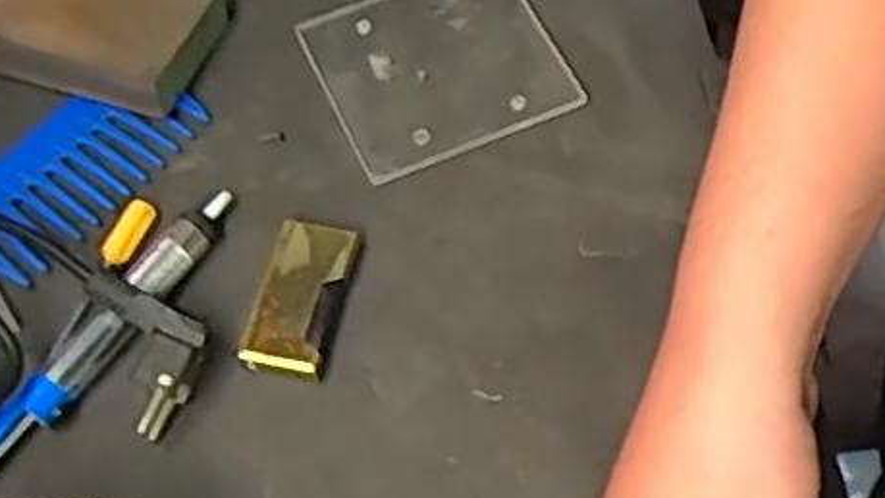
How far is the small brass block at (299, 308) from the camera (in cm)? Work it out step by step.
Edges: (322, 223), (276, 371)
True size ≈ 6.6 cm
Size in pixels = √((322 - 276)² + (371 - 223)²) = 155 px
Focal length ≈ 1160 px
Depth = focal length × true size / size in pixels = 1160 × 6.6 / 155 = 49.4 cm
